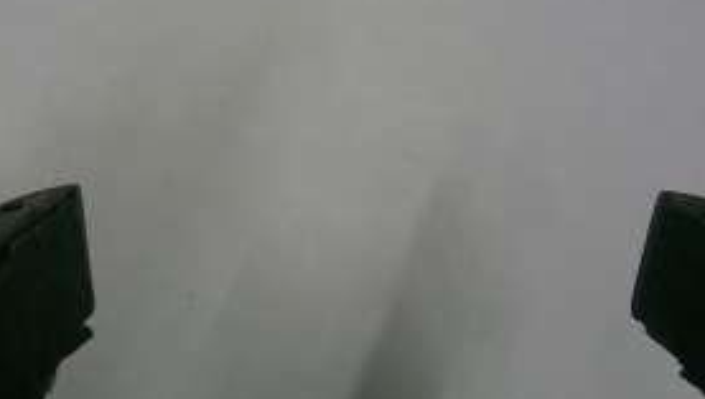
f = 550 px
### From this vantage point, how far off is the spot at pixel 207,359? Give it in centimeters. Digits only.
13.5

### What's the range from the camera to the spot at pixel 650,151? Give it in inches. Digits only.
7.2

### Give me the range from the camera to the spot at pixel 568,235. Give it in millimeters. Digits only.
166

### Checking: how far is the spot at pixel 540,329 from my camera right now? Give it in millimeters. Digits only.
155

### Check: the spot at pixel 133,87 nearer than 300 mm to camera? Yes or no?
Yes.

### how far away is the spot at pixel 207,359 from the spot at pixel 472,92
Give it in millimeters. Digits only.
111

